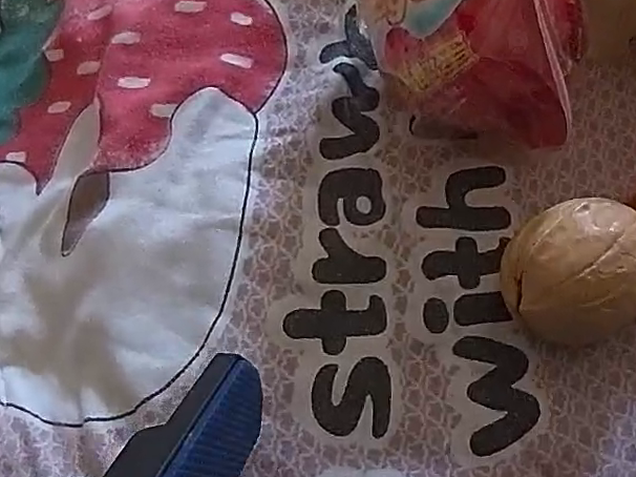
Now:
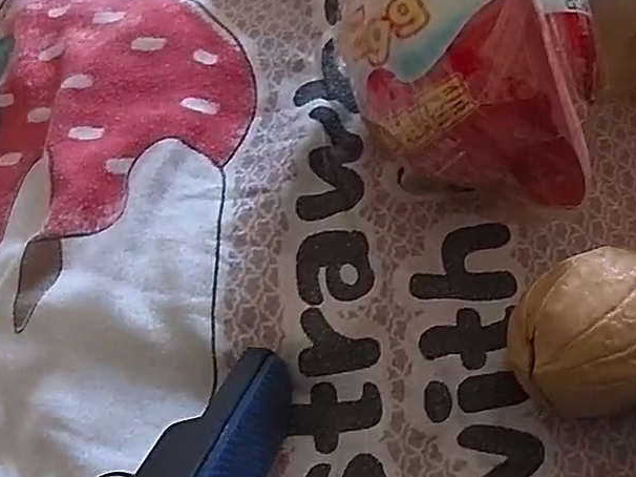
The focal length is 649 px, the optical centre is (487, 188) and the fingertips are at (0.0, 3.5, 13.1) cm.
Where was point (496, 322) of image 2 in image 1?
[491, 249]
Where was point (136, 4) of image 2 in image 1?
out of view
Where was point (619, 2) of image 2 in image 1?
out of view
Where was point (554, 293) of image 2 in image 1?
[541, 243]
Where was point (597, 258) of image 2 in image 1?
[581, 212]
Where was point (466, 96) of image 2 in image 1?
[468, 50]
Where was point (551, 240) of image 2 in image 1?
[541, 183]
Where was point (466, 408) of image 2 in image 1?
[461, 321]
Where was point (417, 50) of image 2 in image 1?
[428, 12]
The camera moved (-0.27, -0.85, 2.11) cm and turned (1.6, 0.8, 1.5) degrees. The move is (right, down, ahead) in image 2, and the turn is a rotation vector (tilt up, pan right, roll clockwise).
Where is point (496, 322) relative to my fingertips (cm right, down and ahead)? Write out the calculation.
Match in image 1: (491, 249)
Lens distortion: small
Corrected for the turn = (491, 249) rotated by (-1.6, -0.8, -1.5) degrees = (484, 267)
Parallax in y = 267 - 322 = -55 px
Pixels from centre = 267 - 188 = 79 px
Depth = (focal length × move down - pixels from centre × move ahead) / parallax = (649 × (-0.85) - 79 × 2.11) / (-55) = (-551.65 - 166.69) / (-55) = -718.34 / (-55) = 13.1 cm
Right of the camera = (x - centre x) × depth / focal length = (496 - 487) × 13.1 / 649 = 0.2 cm
Down from the camera = (y - centre y) × depth / focal length = (322 - 188) × 13.1 / 649 = 2.7 cm
From the fingertips = (right, down, depth) - fingertips = (0.2, 2.7, 13.1) - (0.0, 3.5, 13.1) = (0.2, -0.8, 0.0) cm
Would the fingertips close on that exact spot? yes
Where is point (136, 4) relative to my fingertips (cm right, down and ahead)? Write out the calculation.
Match in image 1: out of view, so can't triangulate
Estimated depth ≈ 15.3 cm
Right of the camera ≈ -9.5 cm
Down from the camera ≈ -5.0 cm
From the fingertips = (right, down, depth) - fingertips = (-9.5, -5.0, 15.3) - (0.0, 3.5, 13.1) = (-9.5, -8.5, 2.2) cm
Would the fingertips close on that exact spot? no
